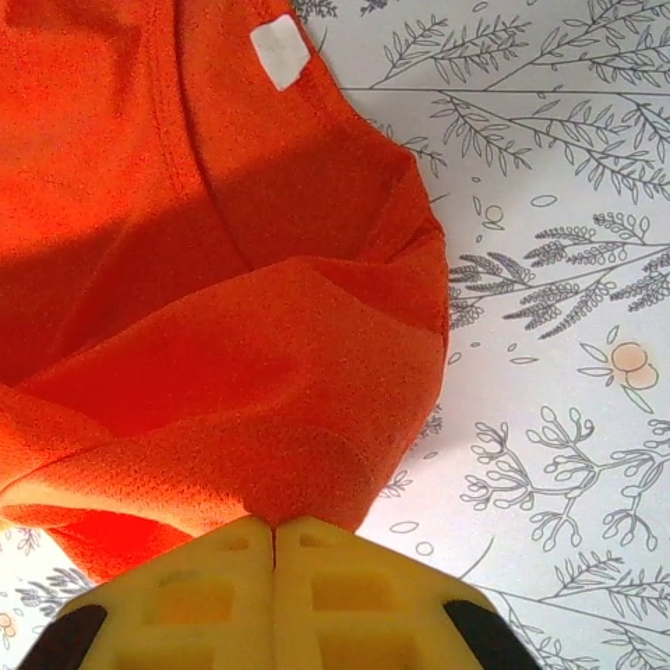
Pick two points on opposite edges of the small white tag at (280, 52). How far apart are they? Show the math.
Real span ≈ 1.8 cm
Endpoints: (260, 63), (304, 41)
Span in the image = √((304 − 260)² + (63 − 41)²) = 49 px
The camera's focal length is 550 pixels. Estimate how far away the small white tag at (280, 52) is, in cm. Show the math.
Distance = focal length × real span / span in the image = 550 × 1.8 / 49 = 20.2 cm
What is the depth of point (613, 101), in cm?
17.9
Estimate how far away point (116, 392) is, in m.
0.205
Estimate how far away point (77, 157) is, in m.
0.234
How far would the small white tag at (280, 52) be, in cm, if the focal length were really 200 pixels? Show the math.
Distance = focal length × real span / span in the image = 200 × 1.8 / 49 = 7.3 cm
